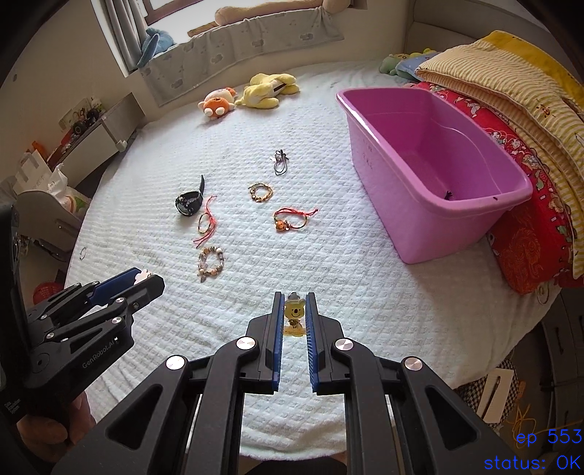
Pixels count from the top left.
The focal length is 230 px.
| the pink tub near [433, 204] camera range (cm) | 19.7 |
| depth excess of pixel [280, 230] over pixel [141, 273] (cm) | 26.4 |
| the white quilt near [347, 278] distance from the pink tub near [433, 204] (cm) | 20.1 |
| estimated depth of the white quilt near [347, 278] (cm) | 36.5 |
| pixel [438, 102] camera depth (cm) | 33.8 |
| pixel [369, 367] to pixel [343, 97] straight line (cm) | 44.0 |
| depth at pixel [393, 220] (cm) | 33.6 |
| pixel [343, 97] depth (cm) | 34.9 |
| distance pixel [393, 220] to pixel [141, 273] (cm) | 35.2 |
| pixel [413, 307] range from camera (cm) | 31.6 |
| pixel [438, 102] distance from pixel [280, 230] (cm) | 46.3 |
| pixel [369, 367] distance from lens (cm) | 6.4 |
